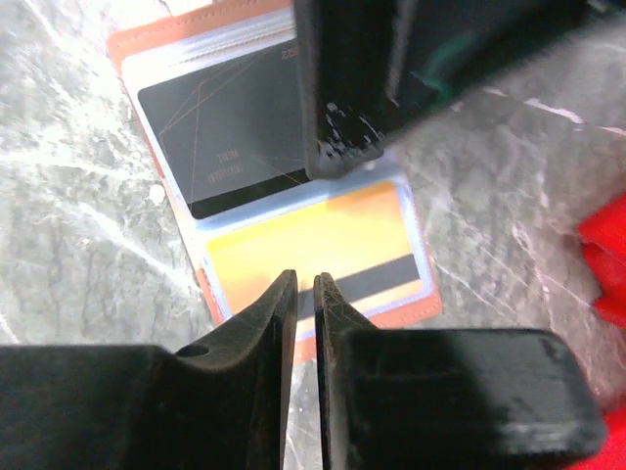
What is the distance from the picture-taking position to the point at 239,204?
0.16 meters

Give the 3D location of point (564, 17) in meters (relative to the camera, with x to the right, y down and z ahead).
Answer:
(0.052, -0.045, 0.080)

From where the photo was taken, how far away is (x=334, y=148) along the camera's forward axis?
11.2cm

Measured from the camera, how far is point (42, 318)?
17.2 centimetres

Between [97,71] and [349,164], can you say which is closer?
[349,164]

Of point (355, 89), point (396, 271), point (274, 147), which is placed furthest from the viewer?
point (396, 271)

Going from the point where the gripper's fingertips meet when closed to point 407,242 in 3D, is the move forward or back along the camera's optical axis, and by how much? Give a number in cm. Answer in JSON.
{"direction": "forward", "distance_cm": 2.2}

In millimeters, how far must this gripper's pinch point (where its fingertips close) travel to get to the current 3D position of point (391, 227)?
44

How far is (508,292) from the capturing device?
0.19 meters

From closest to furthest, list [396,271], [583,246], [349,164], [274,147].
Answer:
1. [349,164]
2. [274,147]
3. [396,271]
4. [583,246]

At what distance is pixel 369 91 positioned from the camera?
97 millimetres

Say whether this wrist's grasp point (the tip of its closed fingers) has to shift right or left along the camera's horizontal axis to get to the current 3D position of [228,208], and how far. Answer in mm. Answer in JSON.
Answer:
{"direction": "left", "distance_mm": 35}

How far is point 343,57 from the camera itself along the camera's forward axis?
0.296ft

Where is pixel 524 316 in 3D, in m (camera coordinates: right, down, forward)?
(0.105, 0.043, 0.196)

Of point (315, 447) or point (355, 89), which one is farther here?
point (315, 447)

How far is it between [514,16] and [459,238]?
0.12m

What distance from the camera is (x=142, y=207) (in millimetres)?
169

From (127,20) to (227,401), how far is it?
0.17 m

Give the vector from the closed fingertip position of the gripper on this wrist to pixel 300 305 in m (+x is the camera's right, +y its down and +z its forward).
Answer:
(-0.006, 0.015, 0.021)

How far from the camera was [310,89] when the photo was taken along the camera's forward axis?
0.09 metres

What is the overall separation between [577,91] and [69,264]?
0.815ft

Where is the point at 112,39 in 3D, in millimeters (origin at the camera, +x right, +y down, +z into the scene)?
(-84, -78, 154)

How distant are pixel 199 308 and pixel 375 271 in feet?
0.27

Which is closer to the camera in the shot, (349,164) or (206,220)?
(349,164)

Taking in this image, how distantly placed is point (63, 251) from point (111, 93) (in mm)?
72

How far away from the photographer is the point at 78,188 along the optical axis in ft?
0.54

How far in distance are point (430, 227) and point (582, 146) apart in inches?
3.35
